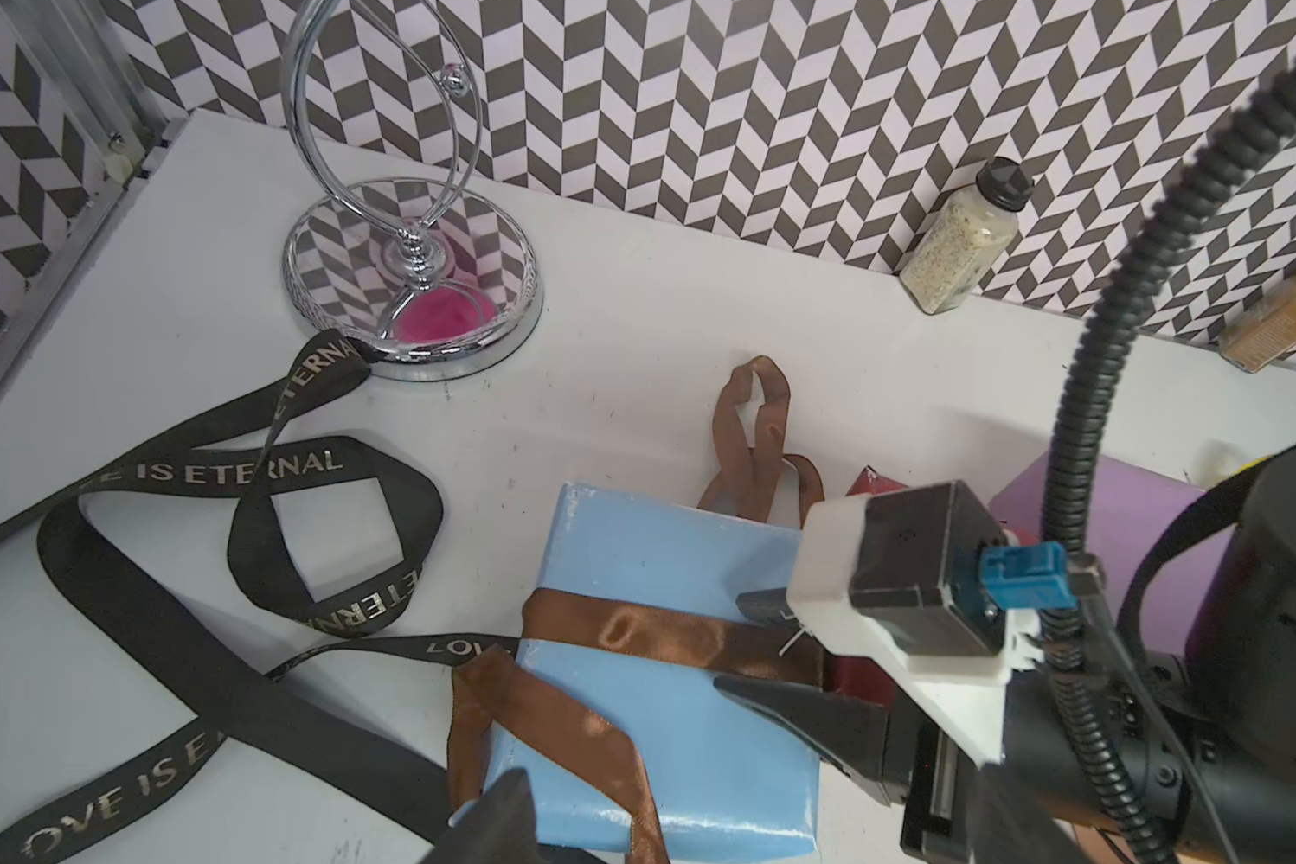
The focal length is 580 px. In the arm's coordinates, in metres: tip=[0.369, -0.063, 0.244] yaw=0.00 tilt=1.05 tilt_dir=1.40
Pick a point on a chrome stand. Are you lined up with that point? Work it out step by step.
Chrome stand: pixel (406, 259)
Where the gripper would land if lowered straight down: (594, 799)
Offset right in the picture ≈ -0.144 m
Offset up in the picture ≈ 0.291 m
Picture right, in the arm's axes = (cos(yaw), sin(yaw)) = (cos(0.00), sin(0.00)) = (1.000, 0.000)
Picture up, in the arm's axes = (-sin(yaw), cos(yaw)) = (0.000, 1.000)
Move = offset right × picture right + offset up × picture up = -0.144 × (1.000, 0.000) + 0.291 × (0.000, 1.000) = (-0.144, 0.291) m
Goal = tip + move = (0.369, -0.063) + (-0.144, 0.291) = (0.225, 0.228) m
Length of the move = √((-0.144)² + 0.291²) = 0.325 m
Lined up (within 0.02 m)? 0.325 ≥ 0.02, so no
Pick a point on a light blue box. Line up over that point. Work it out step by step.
Light blue box: pixel (631, 547)
Where the gripper would land if lowered straight down: (594, 799)
Offset right in the picture ≈ 0.009 m
Offset up in the picture ≈ 0.094 m
Picture right, in the arm's axes = (cos(yaw), sin(yaw)) = (cos(0.00), sin(0.00)) = (1.000, 0.000)
Picture up, in the arm's axes = (-sin(yaw), cos(yaw)) = (0.000, 1.000)
Move = offset right × picture right + offset up × picture up = 0.009 × (1.000, 0.000) + 0.094 × (0.000, 1.000) = (0.009, 0.094) m
Goal = tip + move = (0.369, -0.063) + (0.009, 0.094) = (0.378, 0.031) m
Length of the move = √(0.009² + 0.094²) = 0.094 m
Lined up already (within 0.02 m)? 0.094 ≥ 0.02, so no
